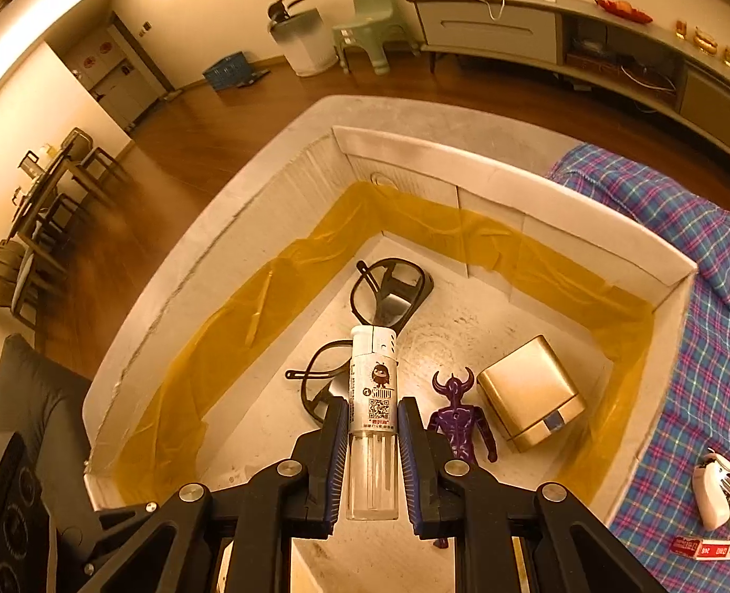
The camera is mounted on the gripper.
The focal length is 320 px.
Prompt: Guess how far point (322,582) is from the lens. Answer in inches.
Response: 6 in

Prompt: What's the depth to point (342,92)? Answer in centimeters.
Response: 146 cm

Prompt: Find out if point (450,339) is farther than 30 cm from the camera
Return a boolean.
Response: false

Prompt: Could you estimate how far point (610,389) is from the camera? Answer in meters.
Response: 0.14 m

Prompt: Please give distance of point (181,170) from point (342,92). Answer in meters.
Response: 1.10 m

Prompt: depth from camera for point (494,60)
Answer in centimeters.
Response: 123 cm

